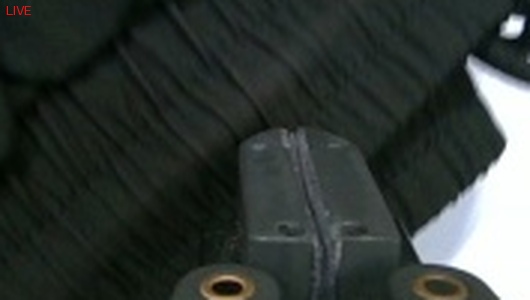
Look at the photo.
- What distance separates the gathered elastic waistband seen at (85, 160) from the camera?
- about 4 inches
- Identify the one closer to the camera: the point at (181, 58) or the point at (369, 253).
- the point at (369, 253)
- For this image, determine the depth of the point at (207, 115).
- about 4 inches
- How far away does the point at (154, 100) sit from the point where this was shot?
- about 4 inches
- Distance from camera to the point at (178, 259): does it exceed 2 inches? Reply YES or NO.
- YES
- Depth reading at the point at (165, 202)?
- about 4 inches
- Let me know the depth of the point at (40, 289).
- about 4 inches
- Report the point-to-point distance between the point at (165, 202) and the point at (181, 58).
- about 1 inch
